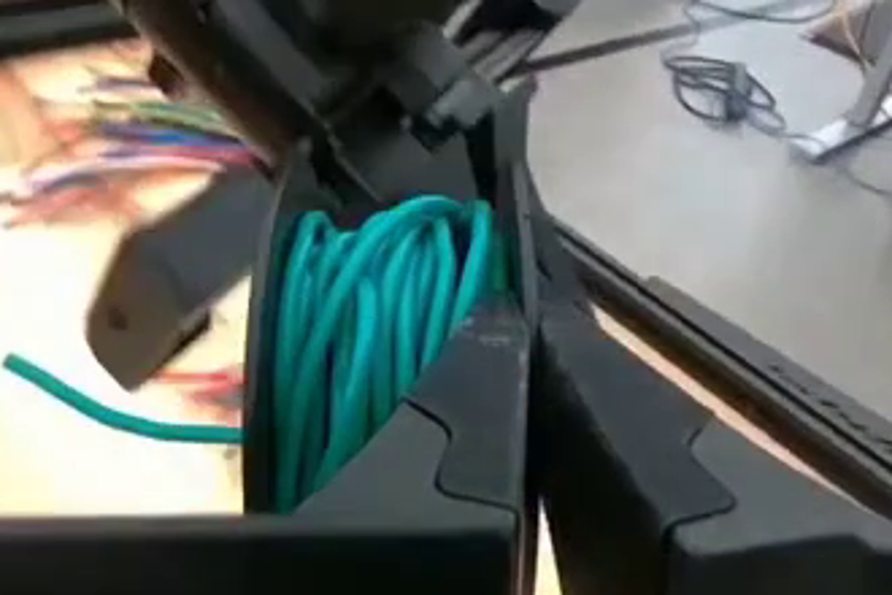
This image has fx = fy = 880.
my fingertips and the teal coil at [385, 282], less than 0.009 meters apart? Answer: no
